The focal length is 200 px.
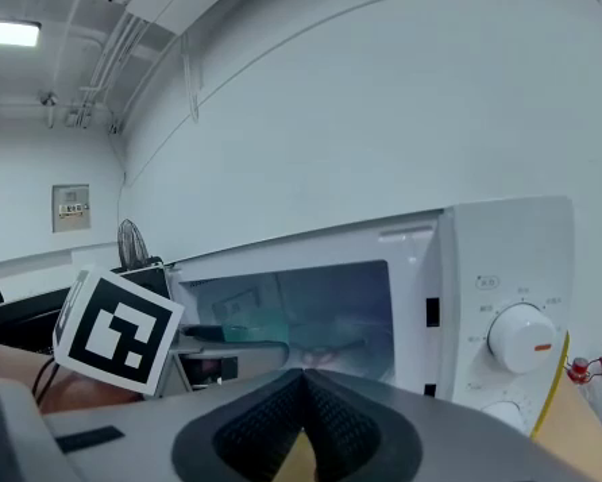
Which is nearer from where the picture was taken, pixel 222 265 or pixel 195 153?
pixel 222 265

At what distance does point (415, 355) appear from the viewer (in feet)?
0.443

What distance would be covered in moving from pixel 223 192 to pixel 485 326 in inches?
47.20

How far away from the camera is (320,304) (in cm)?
46.4

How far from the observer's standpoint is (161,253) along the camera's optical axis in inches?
62.02

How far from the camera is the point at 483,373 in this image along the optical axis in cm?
8.6

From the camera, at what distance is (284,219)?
92.4cm

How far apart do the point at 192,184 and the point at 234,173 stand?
0.411m

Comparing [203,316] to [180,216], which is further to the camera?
[180,216]

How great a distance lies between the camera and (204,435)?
4.5 centimetres

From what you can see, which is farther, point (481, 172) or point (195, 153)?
point (195, 153)

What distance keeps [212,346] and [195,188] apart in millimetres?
1330

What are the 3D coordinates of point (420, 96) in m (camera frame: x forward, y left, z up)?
(0.610, -0.427, 0.540)

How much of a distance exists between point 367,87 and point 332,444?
98.3 cm

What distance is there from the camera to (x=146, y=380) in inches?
3.61

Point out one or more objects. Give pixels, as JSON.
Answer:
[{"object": "dial", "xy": [521, 335]}]

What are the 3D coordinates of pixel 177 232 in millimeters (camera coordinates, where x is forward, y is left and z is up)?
(1398, 916, 75)

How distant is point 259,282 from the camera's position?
45.9 centimetres
